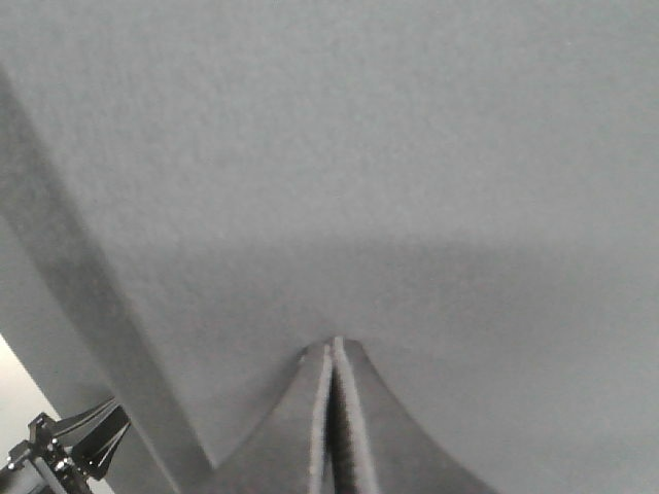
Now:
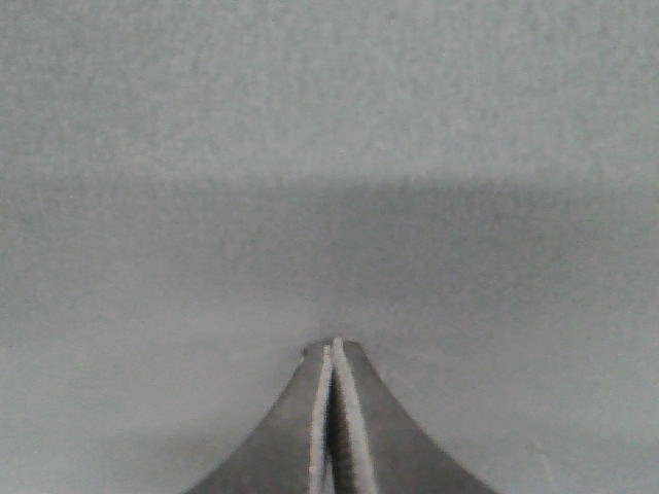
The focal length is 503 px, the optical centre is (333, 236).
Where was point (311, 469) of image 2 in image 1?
on the gripper
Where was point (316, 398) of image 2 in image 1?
on the gripper
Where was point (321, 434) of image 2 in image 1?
on the gripper
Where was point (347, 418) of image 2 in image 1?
on the gripper
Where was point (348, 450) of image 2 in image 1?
on the gripper
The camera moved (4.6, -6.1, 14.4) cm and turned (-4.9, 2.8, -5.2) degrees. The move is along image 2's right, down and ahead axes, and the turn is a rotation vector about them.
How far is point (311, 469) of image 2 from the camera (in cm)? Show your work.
Same point in image 1: it moves with the camera, so can't triangulate
Estimated depth ≈ 6.7 cm
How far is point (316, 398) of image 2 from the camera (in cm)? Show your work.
Same point in image 1: it moves with the camera, so can't triangulate
Estimated depth ≈ 8.7 cm
